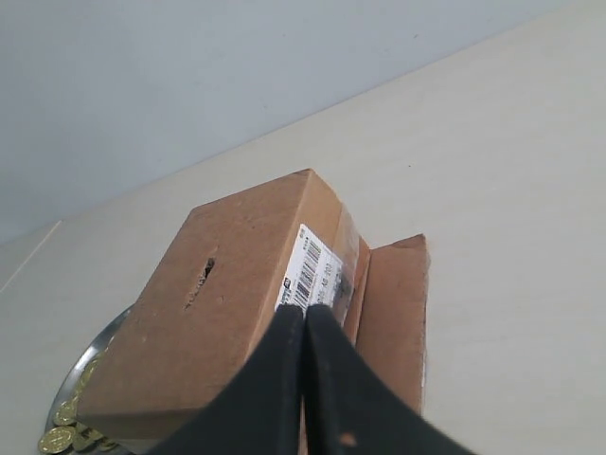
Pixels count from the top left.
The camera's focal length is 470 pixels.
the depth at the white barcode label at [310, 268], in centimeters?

Roughly 30.8 centimeters.

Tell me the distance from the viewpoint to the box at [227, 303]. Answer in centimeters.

28.5 centimeters from the camera.

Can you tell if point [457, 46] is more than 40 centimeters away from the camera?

Yes.

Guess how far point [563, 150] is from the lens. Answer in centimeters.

I'd say 37.9 centimeters.

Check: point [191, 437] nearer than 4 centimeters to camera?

No.

